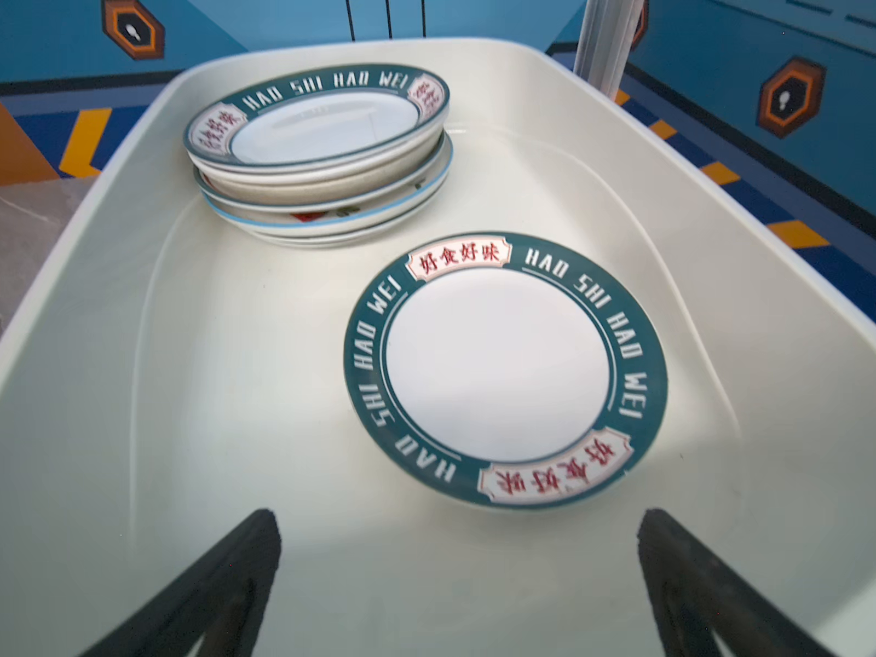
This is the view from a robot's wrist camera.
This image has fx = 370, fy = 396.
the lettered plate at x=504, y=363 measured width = 17.5 centimetres
